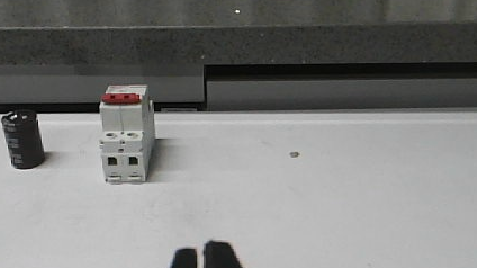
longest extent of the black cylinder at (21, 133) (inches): 2.1
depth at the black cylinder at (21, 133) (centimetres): 48.3
